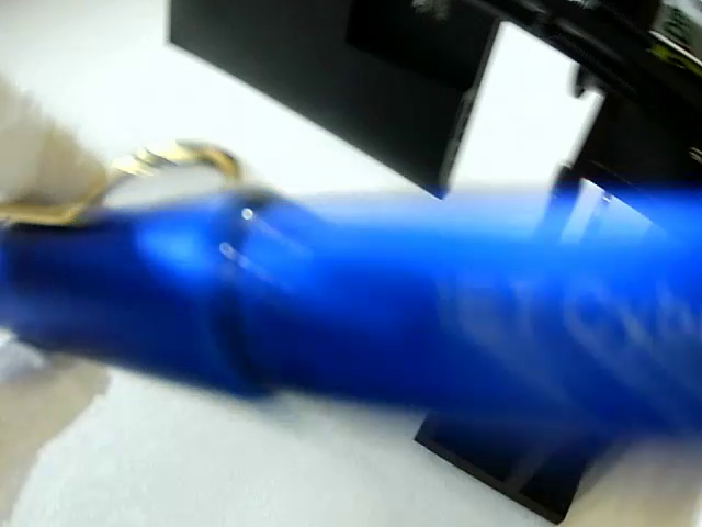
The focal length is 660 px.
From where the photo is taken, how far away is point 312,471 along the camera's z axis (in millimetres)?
338

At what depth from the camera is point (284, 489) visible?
12.87 inches

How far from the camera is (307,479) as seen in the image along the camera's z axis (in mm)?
334

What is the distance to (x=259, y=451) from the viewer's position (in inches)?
13.28

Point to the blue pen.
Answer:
(362, 307)
